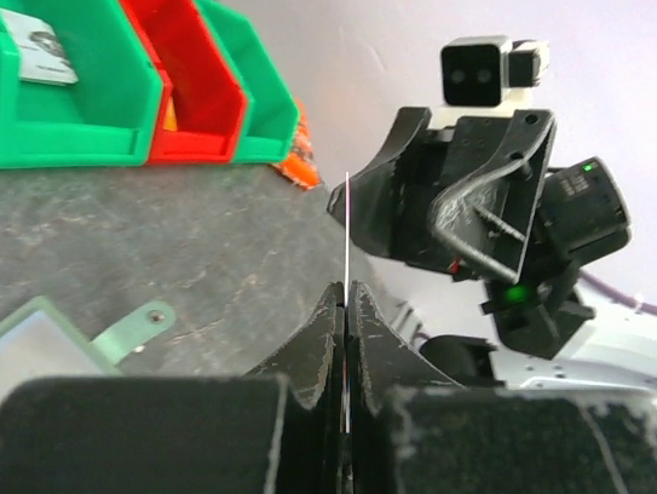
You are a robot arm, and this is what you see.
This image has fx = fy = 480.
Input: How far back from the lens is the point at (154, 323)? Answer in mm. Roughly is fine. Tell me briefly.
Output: 314 mm or so.
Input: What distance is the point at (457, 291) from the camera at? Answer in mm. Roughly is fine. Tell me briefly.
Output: Looks like 771 mm.
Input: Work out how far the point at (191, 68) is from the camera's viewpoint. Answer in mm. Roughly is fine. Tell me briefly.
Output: Looks like 486 mm.
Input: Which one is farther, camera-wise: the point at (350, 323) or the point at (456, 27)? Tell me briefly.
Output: The farther one is the point at (456, 27).
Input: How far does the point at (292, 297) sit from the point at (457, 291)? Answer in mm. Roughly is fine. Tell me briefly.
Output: Straight line: 353 mm.
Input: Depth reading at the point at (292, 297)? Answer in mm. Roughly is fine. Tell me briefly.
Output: Its depth is about 525 mm.
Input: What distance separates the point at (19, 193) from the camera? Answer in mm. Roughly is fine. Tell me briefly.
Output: Roughly 317 mm.
